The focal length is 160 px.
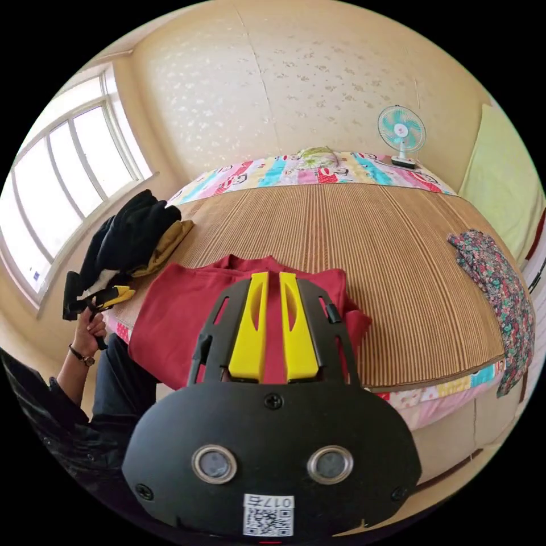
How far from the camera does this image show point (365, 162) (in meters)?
0.873

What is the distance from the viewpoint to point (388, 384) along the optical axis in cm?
19.3

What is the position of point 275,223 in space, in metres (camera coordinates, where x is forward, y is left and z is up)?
(0.526, -0.003, 0.187)

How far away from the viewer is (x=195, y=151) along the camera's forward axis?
1233 mm

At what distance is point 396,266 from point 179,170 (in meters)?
2.157

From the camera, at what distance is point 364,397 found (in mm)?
44

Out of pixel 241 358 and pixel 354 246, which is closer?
pixel 241 358

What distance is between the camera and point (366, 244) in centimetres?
39.4

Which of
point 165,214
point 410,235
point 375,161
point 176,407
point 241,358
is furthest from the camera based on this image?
point 375,161

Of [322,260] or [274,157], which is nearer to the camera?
[322,260]

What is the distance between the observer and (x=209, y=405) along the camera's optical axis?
0.137 ft

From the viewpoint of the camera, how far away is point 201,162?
4.377ft

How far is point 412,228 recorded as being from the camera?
0.404 meters

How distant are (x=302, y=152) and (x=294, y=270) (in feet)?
4.018

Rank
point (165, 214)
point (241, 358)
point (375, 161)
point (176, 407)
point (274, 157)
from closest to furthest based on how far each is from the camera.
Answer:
point (176, 407) < point (241, 358) < point (165, 214) < point (375, 161) < point (274, 157)

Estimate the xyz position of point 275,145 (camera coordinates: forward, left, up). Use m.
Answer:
(1.146, -0.008, 1.185)

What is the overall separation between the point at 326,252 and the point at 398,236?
252 millimetres

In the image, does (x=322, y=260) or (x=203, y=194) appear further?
(x=203, y=194)

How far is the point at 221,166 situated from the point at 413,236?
1.721 m

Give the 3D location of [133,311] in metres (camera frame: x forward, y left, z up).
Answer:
(0.418, 0.483, -0.112)

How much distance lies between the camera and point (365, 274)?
33.6cm

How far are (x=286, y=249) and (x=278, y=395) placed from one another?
40.8cm

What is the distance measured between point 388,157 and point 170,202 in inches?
72.83
